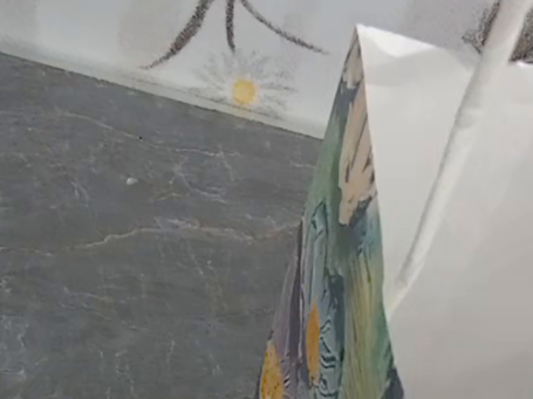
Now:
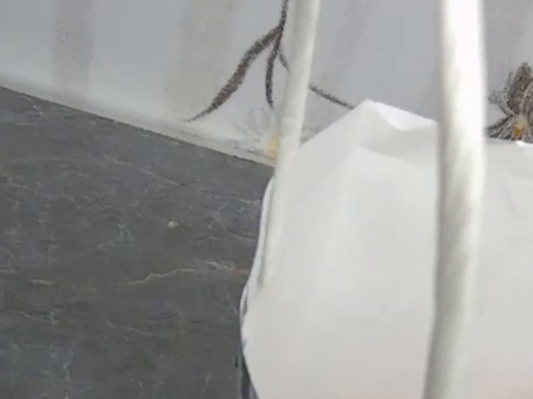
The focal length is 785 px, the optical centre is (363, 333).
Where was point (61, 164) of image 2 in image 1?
[9, 119]
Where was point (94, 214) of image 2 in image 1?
[46, 172]
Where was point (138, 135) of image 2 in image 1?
[92, 85]
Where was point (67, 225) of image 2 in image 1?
[17, 185]
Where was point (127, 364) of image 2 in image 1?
[86, 333]
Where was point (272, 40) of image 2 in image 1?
out of view
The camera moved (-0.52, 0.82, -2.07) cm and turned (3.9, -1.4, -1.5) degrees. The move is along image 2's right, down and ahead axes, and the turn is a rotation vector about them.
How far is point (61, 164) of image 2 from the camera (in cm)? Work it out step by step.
Same point in image 1: (9, 119)
Lens distortion: small, but non-square pixels can throw off triangulation
Estimated depth ≈ 54.8 cm
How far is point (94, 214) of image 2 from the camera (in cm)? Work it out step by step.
Same point in image 1: (46, 172)
Lens distortion: small, but non-square pixels can throw off triangulation
Estimated depth ≈ 52.6 cm
